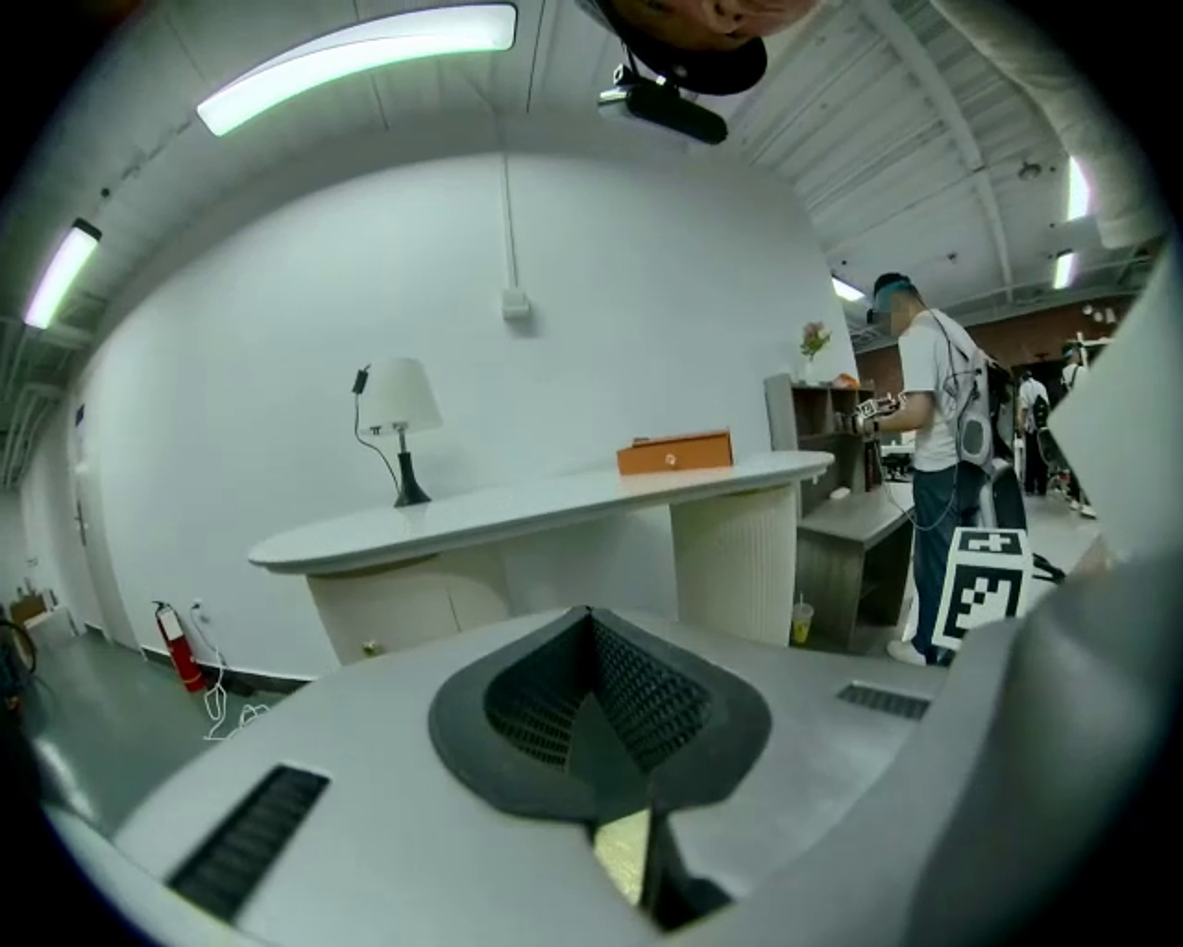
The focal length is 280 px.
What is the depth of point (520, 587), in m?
0.864
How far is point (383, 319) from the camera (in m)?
0.737
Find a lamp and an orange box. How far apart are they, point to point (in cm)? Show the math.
Lamp: at (396, 402), depth ≈ 56.4 cm
Orange box: at (688, 452), depth ≈ 53.7 cm
Difference in the image plane ≈ 65.6 cm
Depth difference = 56.4 − 53.7 = 2.7 cm
Straight-line distance = √(difference in the image plane² + depth difference²) = √(65.6² + 2.7²) = 65.7 cm
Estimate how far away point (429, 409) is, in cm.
63.3
